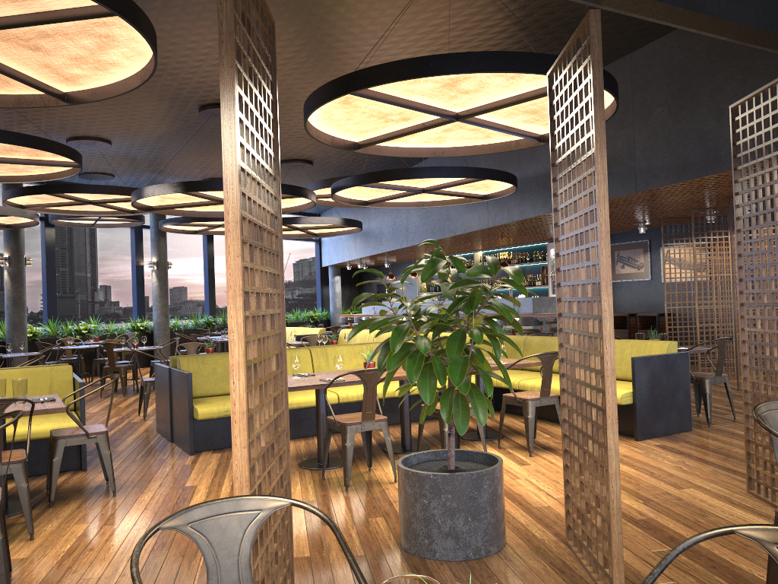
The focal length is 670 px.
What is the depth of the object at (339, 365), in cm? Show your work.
Endpoints: (340, 355), (340, 378)
Real size ~ 20.2 cm
Apparent size = 378 - 355 = 23 px
Distance = focal length * real size / apparent size = 670 * 20.2 / 23 = 588.4 cm
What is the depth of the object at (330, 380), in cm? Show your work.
Endpoints: (320, 381), (344, 379)
Real size ~ 20.3 cm
Apparent size = sqrt((344 - 320)**2 + (381 - 379)**2) = 24 px
Distance = focal length * real size / apparent size = 670 * 20.3 / 24 = 566.7 cm
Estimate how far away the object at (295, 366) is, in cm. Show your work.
Endpoints: (296, 355), (296, 375)
Real size ~ 18.6 cm
Apparent size = 375 - 355 = 20 px
Distance = focal length * real size / apparent size = 670 * 18.6 / 20 = 623.1 cm
